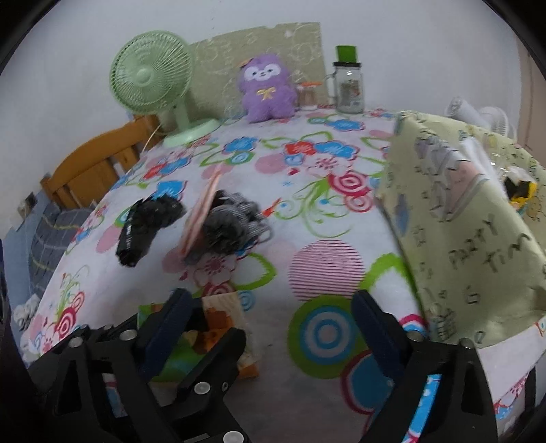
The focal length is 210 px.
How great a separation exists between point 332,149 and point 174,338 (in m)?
0.312

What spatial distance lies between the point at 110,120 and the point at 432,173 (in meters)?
0.916

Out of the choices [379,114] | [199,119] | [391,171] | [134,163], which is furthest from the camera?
[134,163]

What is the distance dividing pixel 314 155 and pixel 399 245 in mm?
188

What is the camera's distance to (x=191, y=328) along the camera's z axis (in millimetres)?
113

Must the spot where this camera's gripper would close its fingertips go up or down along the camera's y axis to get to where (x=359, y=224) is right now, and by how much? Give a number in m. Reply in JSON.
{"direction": "up", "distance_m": 0.045}

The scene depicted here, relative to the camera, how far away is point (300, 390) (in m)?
0.097

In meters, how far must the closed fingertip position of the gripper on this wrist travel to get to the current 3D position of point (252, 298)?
0.026

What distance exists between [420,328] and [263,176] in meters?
0.239

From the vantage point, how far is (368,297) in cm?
9.6

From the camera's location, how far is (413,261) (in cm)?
12.2

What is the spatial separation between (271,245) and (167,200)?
0.141 m

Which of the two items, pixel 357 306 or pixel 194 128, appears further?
pixel 194 128

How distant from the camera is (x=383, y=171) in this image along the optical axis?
0.531 feet

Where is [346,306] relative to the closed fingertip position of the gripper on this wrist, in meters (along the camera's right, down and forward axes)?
(0.050, 0.013, 0.001)

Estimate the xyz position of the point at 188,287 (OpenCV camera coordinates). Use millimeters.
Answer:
(-69, 45, 163)

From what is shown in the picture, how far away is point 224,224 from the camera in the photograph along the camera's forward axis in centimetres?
16.2

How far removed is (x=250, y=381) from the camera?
4.15 inches

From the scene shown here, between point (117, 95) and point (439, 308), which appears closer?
point (439, 308)

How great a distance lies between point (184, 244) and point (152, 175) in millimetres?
288

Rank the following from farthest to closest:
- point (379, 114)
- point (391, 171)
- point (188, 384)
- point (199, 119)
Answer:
point (199, 119)
point (379, 114)
point (391, 171)
point (188, 384)

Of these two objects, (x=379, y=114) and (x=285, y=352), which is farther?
(x=379, y=114)

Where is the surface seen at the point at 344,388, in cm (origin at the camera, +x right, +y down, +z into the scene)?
(4.3, 9.1, 9.2)

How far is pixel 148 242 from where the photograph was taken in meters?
0.210

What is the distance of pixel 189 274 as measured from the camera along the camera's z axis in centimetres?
17.2

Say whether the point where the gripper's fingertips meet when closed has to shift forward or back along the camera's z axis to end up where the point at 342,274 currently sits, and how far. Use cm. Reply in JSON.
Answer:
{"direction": "forward", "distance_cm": 2.0}

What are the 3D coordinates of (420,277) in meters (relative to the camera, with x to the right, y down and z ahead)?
(0.099, 0.029, 0.112)
